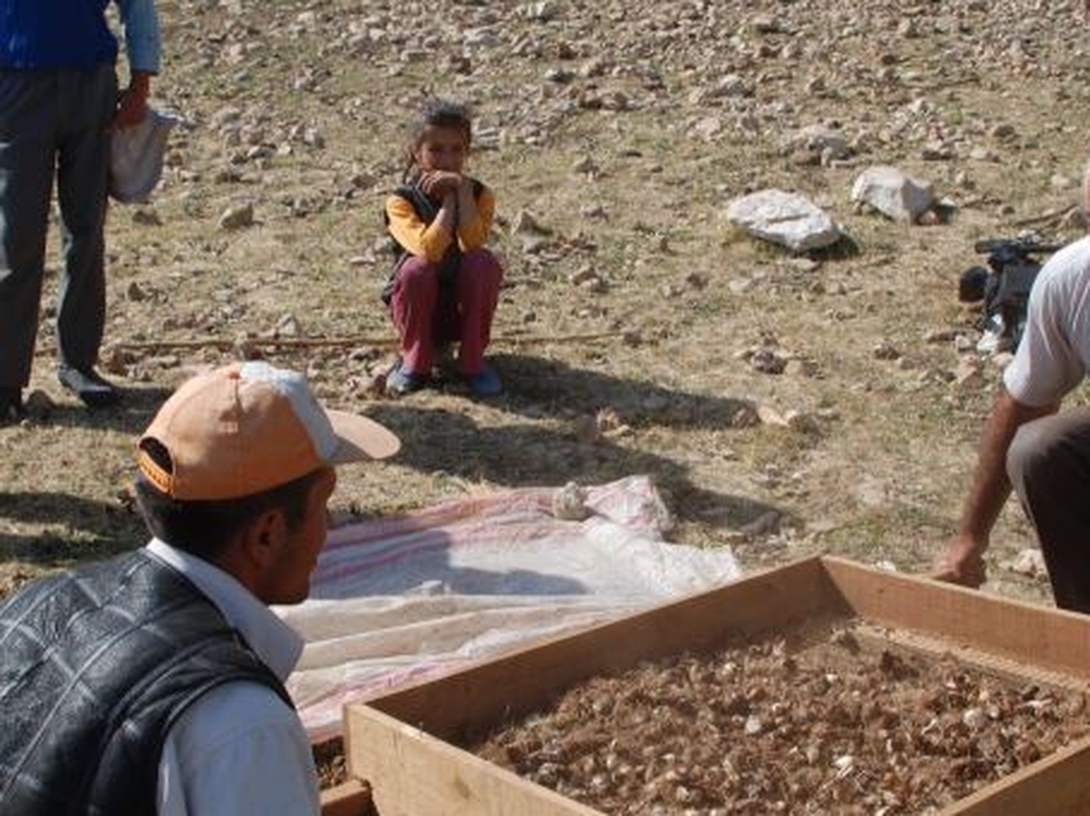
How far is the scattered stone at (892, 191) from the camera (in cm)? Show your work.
Endpoints: (854, 178), (931, 211)
Actual span ≈ 34.7 cm
Span in pixels = sqrt((931 - 854)^2 + (211 - 178)^2) = 84 px
Focal length ≈ 1970 px
Distance = focal length * actual span / span in pixels = 1970 * 34.7 / 84 = 813.8 cm
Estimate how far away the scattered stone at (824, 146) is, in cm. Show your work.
Endpoints: (785, 145), (854, 146)
Actual span ≈ 31.6 cm
Span in pixels = sqrt((854 - 785)^2 + (146 - 145)^2) = 69 px
Distance = focal length * actual span / span in pixels = 1970 * 31.6 / 69 = 902.2 cm
